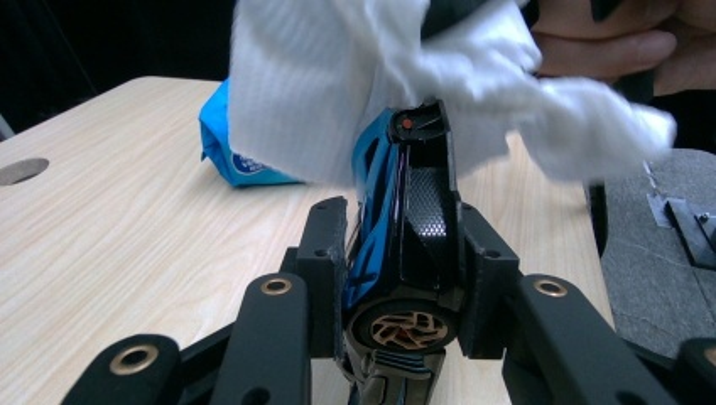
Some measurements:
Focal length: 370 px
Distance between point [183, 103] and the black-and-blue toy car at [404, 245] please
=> The black-and-blue toy car at [404, 245] lies at a distance from point [183, 103] of about 0.475 m.
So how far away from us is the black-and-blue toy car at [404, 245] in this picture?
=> The black-and-blue toy car at [404, 245] has a depth from the camera of 0.078 m.
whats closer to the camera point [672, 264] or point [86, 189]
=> Point [672, 264] and point [86, 189] differ in depth, and the closer of them is point [86, 189].
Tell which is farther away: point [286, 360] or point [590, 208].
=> When point [286, 360] and point [590, 208] are compared by camera distance, the farther is point [590, 208].
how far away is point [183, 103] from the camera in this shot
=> Seen from the camera, point [183, 103] lies at a depth of 0.468 m.
